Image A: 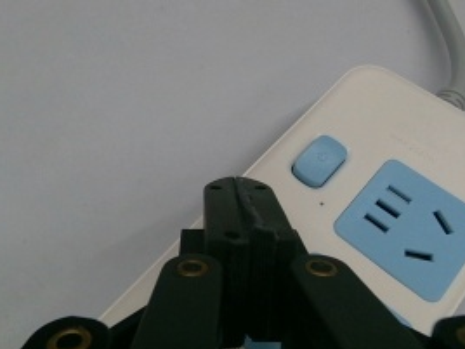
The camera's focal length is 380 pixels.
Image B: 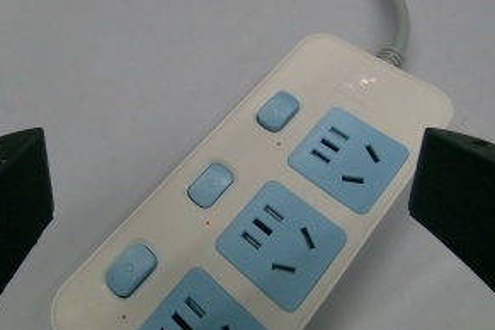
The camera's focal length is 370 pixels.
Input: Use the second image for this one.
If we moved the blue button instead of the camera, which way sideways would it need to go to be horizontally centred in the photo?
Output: Right.
